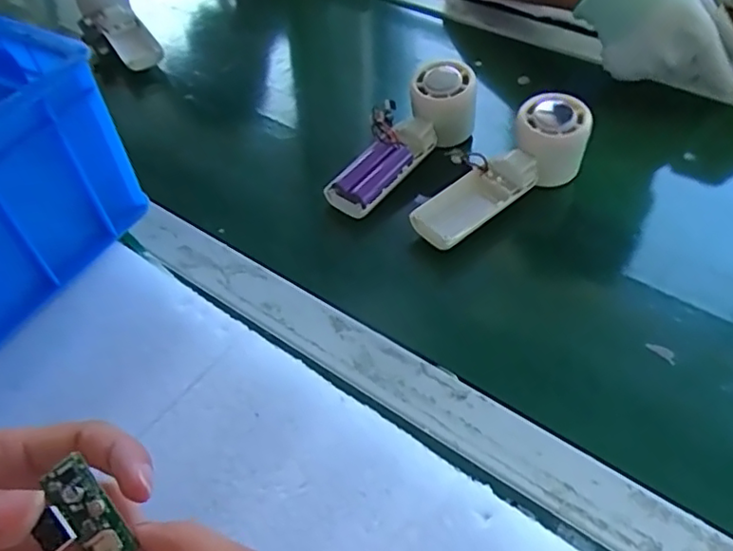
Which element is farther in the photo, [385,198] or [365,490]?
[385,198]

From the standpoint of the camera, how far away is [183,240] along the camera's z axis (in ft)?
1.548

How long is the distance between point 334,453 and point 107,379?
0.461 feet

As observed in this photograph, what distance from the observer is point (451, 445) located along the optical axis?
0.353 metres

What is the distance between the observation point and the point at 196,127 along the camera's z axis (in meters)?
1.167

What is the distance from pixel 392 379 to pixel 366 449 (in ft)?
0.229

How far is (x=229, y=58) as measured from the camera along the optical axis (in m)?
0.929

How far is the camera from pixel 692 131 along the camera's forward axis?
0.616 m

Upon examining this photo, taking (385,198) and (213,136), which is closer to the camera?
(385,198)

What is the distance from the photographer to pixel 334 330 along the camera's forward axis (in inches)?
16.12

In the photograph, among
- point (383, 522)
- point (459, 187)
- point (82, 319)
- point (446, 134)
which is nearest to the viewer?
point (383, 522)

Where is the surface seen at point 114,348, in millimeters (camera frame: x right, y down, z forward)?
(-151, 44, 363)

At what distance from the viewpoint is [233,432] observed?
32.7 centimetres

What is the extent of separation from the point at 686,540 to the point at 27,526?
307mm

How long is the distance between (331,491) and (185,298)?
16.0cm

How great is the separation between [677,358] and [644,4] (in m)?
0.313

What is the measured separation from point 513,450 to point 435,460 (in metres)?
0.060

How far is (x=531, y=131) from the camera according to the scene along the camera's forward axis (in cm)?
46.8

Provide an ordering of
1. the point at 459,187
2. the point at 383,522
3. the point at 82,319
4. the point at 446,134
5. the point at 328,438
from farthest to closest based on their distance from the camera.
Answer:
the point at 446,134, the point at 459,187, the point at 82,319, the point at 328,438, the point at 383,522

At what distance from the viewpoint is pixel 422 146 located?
19.88 inches

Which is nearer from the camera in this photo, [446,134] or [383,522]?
[383,522]

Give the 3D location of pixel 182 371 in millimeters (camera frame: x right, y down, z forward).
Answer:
(-107, 56, 353)

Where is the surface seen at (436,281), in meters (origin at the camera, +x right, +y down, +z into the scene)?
(0.054, 0.005, 0.464)
